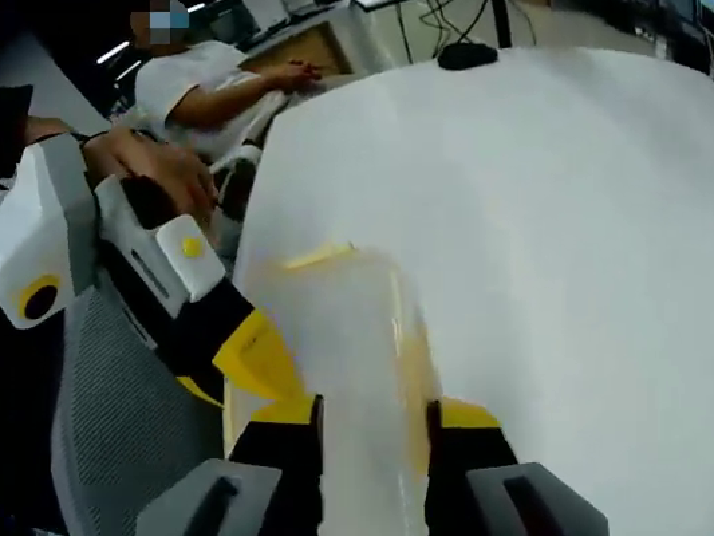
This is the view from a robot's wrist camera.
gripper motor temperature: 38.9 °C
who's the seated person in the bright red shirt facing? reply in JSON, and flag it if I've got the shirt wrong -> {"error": "the shirt is white, not red", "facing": "unclear, the face is blurred out"}
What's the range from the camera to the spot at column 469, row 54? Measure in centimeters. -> It's about 31.7 centimeters away.
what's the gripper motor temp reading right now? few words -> 38.9 °C
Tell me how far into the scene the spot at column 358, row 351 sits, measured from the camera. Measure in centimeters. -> Roughly 20.5 centimeters.
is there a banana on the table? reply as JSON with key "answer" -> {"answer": "no"}
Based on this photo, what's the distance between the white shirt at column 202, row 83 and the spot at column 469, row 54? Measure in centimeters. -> The distance is about 68.8 centimeters.
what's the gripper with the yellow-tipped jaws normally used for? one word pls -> Grasping
